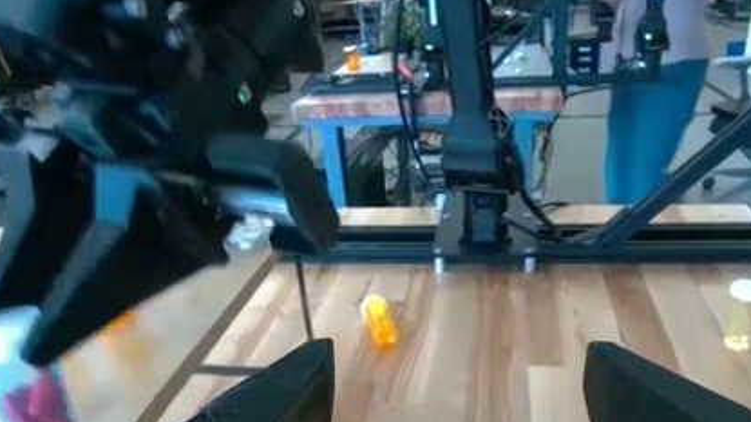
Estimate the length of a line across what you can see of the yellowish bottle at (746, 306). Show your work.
Physical size ≈ 6.9 cm
Endpoints: (741, 352), (749, 280)
Size in pixels = √((749 - 741)² + (352 - 280)²) = 72 px
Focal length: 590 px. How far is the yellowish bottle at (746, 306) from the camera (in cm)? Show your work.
Distance from the camera = focal length × physical size / size in pixels = 590 × 6.9 / 72 = 56.5 cm
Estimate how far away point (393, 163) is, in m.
2.589
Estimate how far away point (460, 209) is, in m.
0.789
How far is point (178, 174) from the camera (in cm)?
23.0
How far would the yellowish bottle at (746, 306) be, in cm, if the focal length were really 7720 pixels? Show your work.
Distance from the camera = focal length × physical size / size in pixels = 7720 × 6.9 / 72 = 739.8 cm
